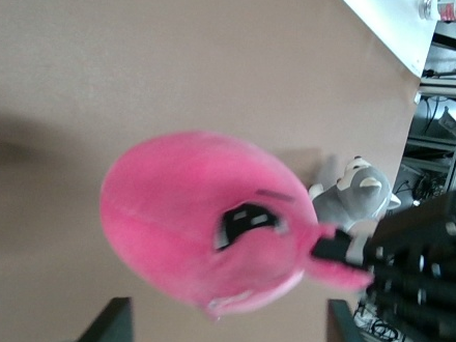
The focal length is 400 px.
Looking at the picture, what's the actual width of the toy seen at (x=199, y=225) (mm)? 148mm
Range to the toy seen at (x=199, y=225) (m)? 0.32m
